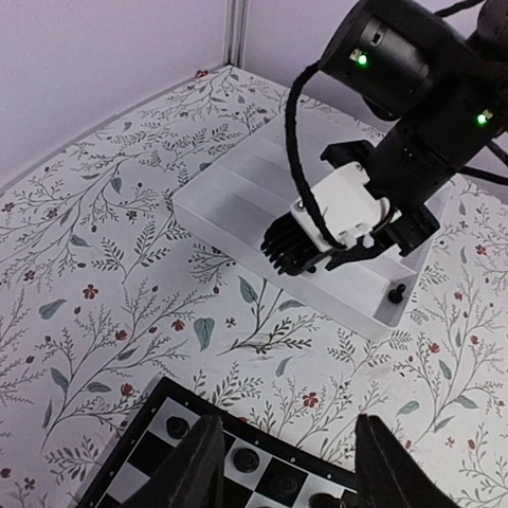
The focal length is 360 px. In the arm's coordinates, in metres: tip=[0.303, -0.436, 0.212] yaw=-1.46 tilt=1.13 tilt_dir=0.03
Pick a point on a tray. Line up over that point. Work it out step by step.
Tray: at (240, 191)
Spot straight below the gripper: (250, 471)
Offset right in the image ≈ -0.027 m
Offset up in the image ≈ 0.306 m
Image right, in the arm's axes = (cos(yaw), sin(yaw)) = (cos(-1.46), sin(-1.46)) = (0.111, -0.994)
Image up, in the arm's axes = (-sin(yaw), cos(yaw)) = (0.994, 0.111)
Move = offset right · image right + offset up · image up = -0.027 · (0.111, -0.994) + 0.306 · (0.994, 0.111) = (0.301, 0.061) m
Target = tip + move = (0.303, -0.436) + (0.301, 0.061) = (0.604, -0.375) m
Length of the move = √(0.301² + 0.061²) = 0.307 m
Lined up before moving (within 0.02 m)? 0.307 ≥ 0.02, so no
